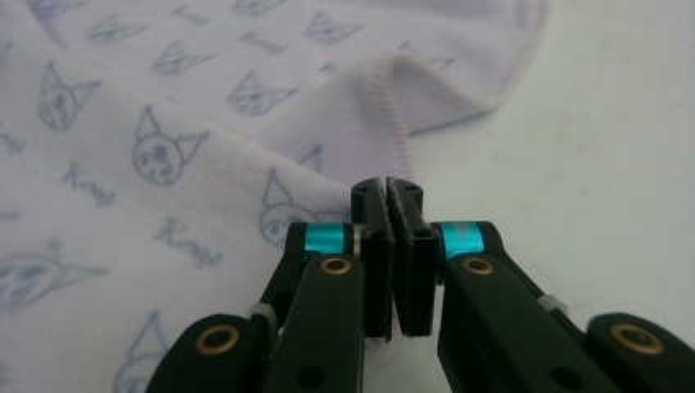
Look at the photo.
direct distance the surface at (225, 105)–the surface at (22, 108):
0.084 m
camera-nearest of the surface at (225, 105) and the surface at (461, 308):
The surface at (461, 308)
less depth (the surface at (22, 108) vs the surface at (382, 365)):
The surface at (382, 365)
